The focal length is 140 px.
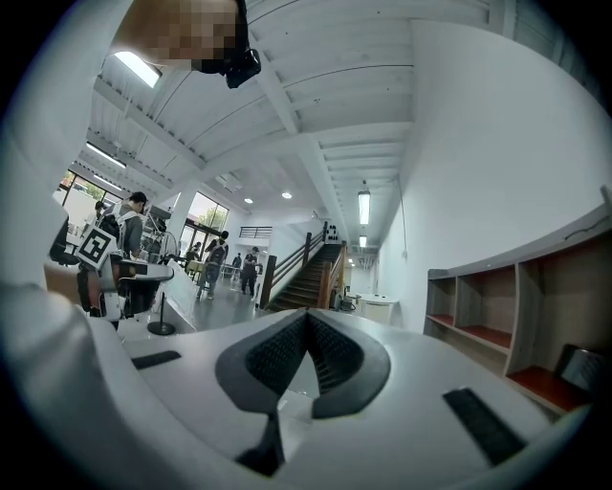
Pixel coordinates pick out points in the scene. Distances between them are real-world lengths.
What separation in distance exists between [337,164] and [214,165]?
2.010m

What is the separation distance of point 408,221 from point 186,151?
3.598 meters

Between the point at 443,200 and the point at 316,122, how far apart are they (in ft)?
4.850

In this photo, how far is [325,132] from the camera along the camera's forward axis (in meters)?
1.348

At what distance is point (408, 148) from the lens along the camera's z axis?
1.314 m

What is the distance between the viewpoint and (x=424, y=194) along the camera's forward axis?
106.0 cm

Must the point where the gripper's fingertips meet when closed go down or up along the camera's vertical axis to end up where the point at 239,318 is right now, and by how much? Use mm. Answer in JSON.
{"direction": "down", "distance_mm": 1339}

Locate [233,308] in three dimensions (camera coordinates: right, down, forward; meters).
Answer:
(-1.600, 1.453, 2.630)

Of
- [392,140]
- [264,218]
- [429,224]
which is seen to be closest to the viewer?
[429,224]

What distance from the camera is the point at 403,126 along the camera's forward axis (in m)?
1.065

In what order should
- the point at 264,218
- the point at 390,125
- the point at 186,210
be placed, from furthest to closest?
the point at 264,218
the point at 186,210
the point at 390,125

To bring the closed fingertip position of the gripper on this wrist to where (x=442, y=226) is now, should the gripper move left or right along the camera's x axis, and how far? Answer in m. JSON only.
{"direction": "right", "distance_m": 0.884}

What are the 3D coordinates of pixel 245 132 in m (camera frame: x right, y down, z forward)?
(-0.889, -1.442, 1.605)

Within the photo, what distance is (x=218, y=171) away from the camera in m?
2.149

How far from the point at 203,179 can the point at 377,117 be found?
119.62 inches

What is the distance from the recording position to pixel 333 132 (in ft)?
4.398

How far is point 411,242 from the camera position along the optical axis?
1441 millimetres

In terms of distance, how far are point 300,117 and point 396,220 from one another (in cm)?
209.8

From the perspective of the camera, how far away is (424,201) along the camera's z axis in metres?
1.073

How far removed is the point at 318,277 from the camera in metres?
4.273

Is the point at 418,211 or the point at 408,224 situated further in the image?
the point at 408,224

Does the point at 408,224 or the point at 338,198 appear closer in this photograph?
the point at 408,224

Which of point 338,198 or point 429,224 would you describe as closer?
point 429,224

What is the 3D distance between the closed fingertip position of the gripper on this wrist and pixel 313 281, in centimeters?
414.2

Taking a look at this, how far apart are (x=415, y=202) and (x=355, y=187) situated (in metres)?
1.337

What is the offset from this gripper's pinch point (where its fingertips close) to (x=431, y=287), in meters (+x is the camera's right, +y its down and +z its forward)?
(0.717, 0.234, 0.573)

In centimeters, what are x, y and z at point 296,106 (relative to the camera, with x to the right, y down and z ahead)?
(-14.9, -142.1, 123.3)
